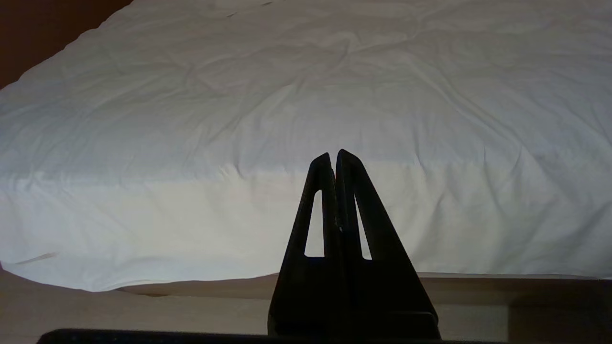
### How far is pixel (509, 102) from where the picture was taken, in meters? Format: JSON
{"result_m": 0.38}

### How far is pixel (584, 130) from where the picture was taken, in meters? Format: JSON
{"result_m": 0.34}

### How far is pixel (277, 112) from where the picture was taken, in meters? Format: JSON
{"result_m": 0.43}

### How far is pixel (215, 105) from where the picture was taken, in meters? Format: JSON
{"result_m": 0.47}

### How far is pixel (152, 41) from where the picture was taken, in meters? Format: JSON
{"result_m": 0.75}

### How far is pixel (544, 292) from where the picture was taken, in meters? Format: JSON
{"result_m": 0.61}

